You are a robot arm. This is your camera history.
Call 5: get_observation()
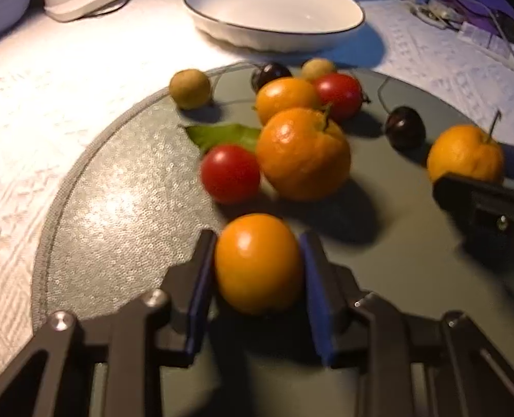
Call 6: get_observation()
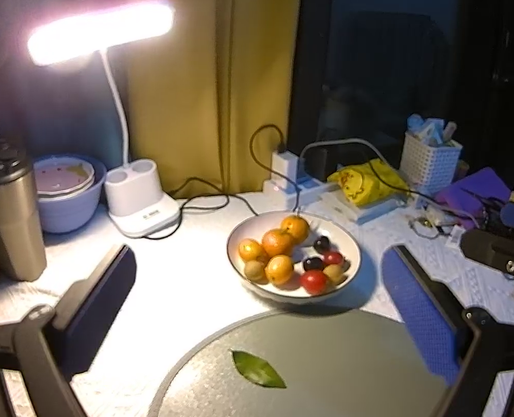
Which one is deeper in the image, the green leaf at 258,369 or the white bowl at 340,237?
The white bowl.
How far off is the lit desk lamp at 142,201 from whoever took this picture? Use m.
0.473 metres.
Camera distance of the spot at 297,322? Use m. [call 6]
0.339 metres.
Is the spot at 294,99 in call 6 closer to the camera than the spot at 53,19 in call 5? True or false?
False.
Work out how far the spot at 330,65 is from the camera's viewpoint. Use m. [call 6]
0.576 metres.
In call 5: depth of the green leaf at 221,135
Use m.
0.172 metres.
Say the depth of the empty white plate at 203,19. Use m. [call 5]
0.214 metres.
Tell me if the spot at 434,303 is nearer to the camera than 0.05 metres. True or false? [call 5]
False.
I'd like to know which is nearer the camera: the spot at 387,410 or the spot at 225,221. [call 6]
The spot at 387,410.
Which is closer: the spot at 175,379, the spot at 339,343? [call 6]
The spot at 175,379.
